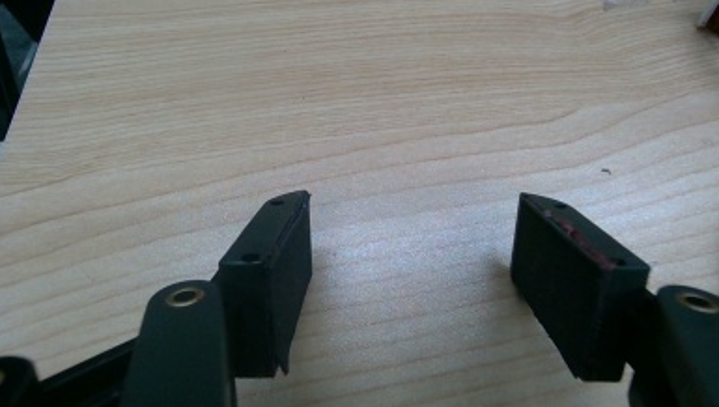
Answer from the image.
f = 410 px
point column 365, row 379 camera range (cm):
9.5
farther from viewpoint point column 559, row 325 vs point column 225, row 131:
point column 225, row 131
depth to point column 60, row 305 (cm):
10.6
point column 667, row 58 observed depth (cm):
14.6
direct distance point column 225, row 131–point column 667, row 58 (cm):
16.3
